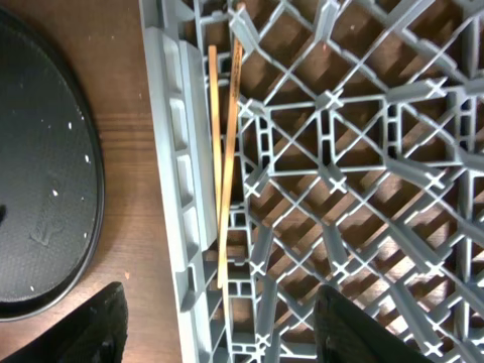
### In the gripper's own coordinates, how far up or down is the round black tray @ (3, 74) from its approach axis?
up: 3.1 cm

### Tell me whether the round black tray sits left of the fingers. Yes or no?
yes

### What's the approach-axis offset to the round black tray from the fingertips?
28.8 cm

